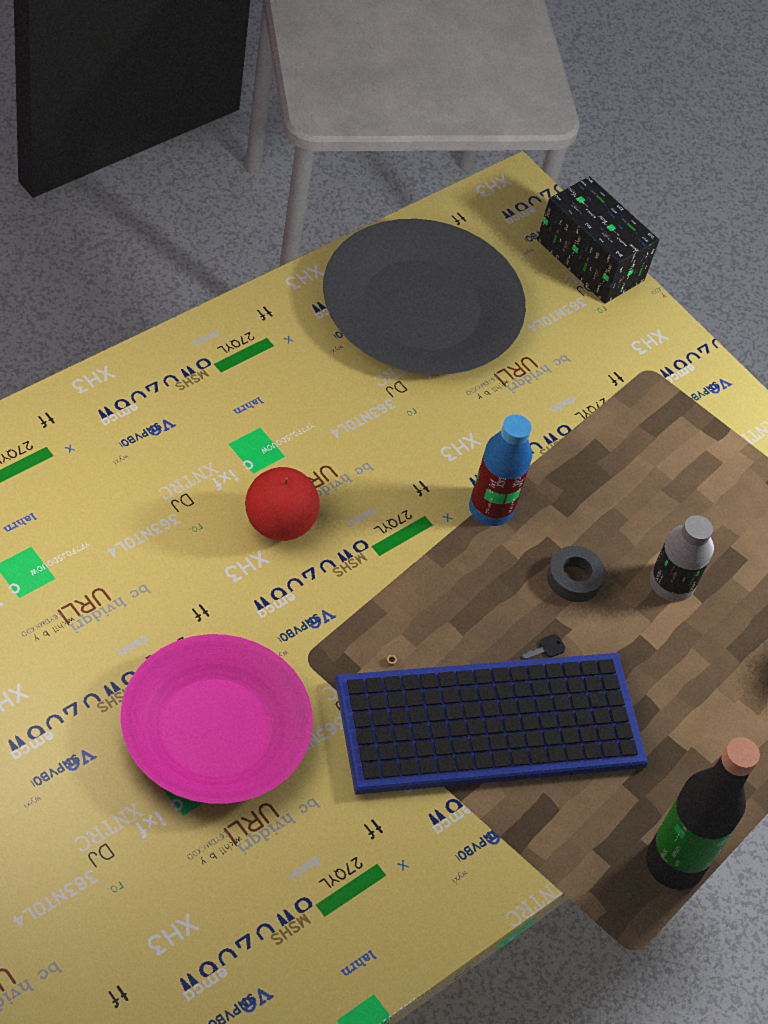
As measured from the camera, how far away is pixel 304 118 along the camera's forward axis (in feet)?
8.987

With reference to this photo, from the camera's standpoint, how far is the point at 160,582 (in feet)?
6.510

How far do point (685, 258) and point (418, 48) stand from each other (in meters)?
0.714

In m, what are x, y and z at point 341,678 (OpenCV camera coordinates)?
(-0.043, 0.169, 1.932)

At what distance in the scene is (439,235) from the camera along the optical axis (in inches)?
90.55

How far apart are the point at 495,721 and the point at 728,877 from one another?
0.869 meters

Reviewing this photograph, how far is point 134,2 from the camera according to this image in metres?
3.003

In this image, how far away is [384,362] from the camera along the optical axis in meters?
2.167

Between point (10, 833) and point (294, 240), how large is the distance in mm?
1326

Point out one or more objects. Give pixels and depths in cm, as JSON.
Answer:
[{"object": "plate", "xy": [424, 296], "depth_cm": 225.7}, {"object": "key", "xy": [547, 647], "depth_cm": 200.0}]

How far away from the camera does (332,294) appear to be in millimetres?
2219

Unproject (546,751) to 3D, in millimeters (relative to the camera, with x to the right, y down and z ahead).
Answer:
(163, 241, 1916)

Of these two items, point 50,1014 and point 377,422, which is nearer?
point 50,1014

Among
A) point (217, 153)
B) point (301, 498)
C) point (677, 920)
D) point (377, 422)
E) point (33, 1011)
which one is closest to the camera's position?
point (33, 1011)

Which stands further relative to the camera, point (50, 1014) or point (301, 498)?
point (301, 498)

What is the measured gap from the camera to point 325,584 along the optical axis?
6.597ft

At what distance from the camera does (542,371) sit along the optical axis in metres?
2.221

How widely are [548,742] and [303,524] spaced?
1.118ft
